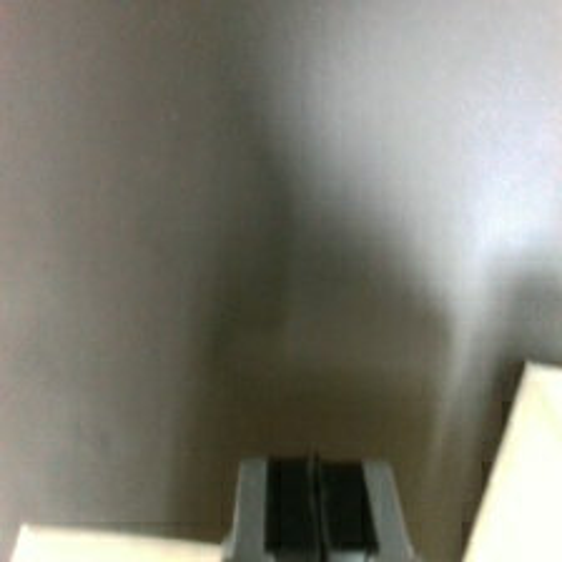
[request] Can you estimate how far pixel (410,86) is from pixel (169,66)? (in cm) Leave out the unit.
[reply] 5.3
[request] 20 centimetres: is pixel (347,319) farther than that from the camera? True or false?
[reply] False.
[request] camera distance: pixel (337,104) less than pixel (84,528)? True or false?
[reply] True.
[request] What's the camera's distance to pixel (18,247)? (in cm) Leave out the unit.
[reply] 10.1
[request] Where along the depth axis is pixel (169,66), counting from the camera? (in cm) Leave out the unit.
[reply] 8.6
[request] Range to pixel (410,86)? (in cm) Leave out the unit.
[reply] 8.8
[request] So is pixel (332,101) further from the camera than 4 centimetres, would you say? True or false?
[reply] True.
